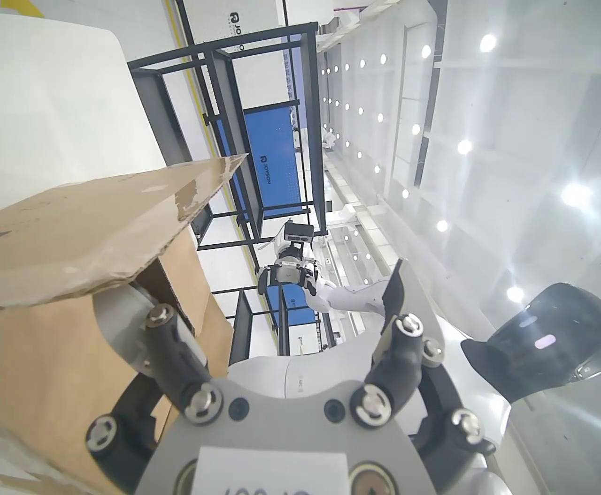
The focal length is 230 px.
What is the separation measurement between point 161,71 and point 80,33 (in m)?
0.80

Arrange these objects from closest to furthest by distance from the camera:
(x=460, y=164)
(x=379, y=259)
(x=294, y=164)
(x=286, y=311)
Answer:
(x=286, y=311) < (x=294, y=164) < (x=460, y=164) < (x=379, y=259)

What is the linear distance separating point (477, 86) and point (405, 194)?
103.39 inches

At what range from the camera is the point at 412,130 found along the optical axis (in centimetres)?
505.8

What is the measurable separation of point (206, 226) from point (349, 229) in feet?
18.73

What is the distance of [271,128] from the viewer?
275.7 centimetres

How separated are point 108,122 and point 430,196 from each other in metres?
6.07

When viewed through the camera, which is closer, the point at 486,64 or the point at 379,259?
the point at 486,64

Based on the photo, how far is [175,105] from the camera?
2004 millimetres

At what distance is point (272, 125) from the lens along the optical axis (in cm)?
273.4

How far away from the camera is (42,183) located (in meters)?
0.29

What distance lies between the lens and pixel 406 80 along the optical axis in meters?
4.81

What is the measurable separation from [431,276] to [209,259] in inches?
202.67

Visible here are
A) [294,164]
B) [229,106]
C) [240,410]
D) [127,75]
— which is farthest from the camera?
[294,164]

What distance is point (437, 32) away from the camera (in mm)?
3864

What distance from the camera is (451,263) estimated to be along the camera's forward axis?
4.91m

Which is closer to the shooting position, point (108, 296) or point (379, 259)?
point (108, 296)

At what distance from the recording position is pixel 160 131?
3.308ft

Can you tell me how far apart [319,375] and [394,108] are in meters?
6.50

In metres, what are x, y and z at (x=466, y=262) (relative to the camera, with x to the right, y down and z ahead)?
(3.749, 0.234, 4.550)

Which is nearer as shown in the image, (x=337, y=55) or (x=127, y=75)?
(x=127, y=75)

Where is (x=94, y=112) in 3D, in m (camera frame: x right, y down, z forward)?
(-0.357, -0.258, 0.389)

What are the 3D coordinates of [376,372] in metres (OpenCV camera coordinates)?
(0.027, 0.037, 0.068)
